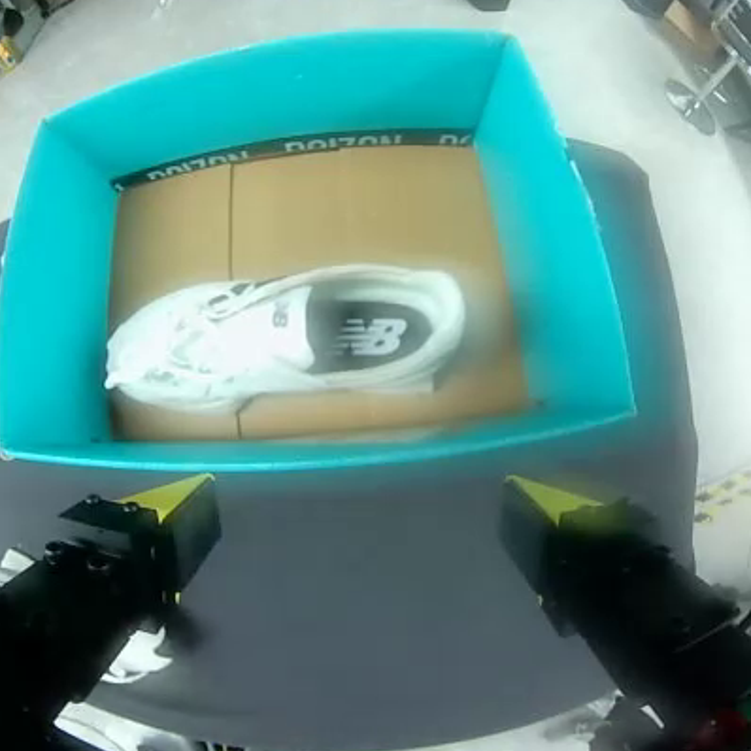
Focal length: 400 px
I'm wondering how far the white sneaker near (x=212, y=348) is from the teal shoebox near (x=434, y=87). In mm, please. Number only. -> 273
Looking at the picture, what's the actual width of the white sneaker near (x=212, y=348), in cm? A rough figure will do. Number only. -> 7
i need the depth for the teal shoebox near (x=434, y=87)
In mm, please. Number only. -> 286
